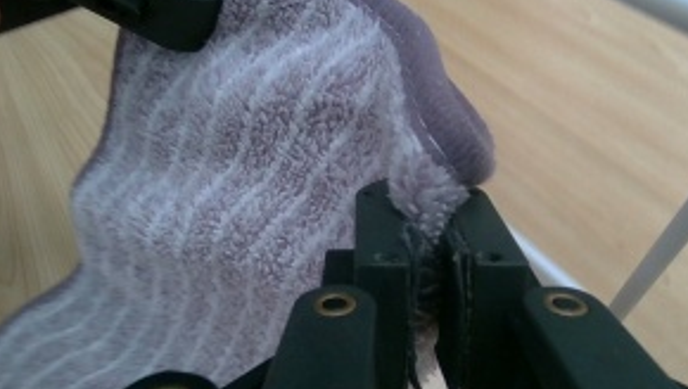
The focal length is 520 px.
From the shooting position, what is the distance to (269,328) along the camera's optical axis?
0.133m

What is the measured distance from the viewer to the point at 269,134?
14.7 cm

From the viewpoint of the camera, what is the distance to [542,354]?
0.201ft

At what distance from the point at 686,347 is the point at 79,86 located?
0.432 metres

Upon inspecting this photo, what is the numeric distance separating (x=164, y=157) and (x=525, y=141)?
24.7cm

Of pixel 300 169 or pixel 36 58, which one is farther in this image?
pixel 36 58

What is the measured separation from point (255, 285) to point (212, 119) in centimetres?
5.3

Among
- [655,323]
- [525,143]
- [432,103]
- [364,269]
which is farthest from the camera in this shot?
[525,143]

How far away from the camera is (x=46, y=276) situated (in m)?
0.295

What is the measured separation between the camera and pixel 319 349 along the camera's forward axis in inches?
2.37

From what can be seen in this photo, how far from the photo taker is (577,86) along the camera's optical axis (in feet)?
1.216

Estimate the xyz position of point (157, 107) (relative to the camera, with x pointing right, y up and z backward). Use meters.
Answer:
(-0.060, 0.028, -0.169)

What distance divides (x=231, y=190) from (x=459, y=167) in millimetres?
81

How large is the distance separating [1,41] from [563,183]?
18.08 inches

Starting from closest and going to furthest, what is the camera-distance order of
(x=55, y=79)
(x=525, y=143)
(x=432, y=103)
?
1. (x=432, y=103)
2. (x=525, y=143)
3. (x=55, y=79)

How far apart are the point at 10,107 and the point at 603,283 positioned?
16.43 inches

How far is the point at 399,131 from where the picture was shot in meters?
0.096

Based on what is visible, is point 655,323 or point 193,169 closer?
point 193,169

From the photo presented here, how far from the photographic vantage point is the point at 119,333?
18.5 centimetres

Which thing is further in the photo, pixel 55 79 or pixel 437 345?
pixel 55 79

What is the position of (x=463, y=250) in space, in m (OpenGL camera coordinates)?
(0.019, -0.009, -0.079)

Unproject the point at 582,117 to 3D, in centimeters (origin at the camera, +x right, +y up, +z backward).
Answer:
(16.7, 5.4, -35.0)

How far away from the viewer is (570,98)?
0.362 metres
